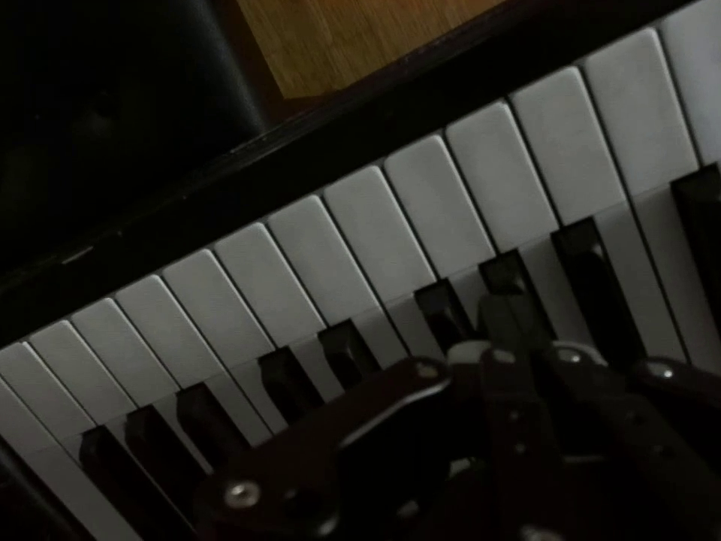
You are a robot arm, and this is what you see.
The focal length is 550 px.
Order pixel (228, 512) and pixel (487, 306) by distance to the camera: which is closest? Pixel (228, 512), I think.
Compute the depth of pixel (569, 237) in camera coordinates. Pixel (569, 237) sits about 0.183 m away.
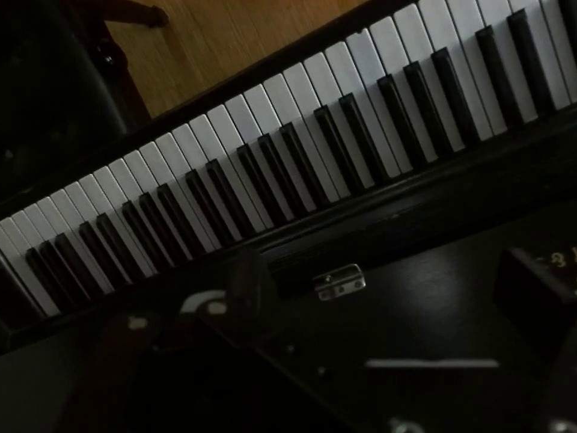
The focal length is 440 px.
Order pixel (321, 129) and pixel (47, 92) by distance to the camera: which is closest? Pixel (321, 129), I think.
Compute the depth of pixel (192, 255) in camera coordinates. Pixel (192, 255) sits about 0.538 m away.
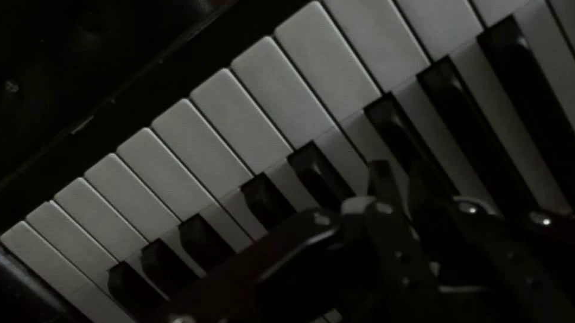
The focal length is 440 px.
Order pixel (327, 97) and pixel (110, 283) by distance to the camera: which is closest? Pixel (327, 97), I think.
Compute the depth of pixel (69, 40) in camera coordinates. Pixel (69, 40) sits about 0.489 m away.
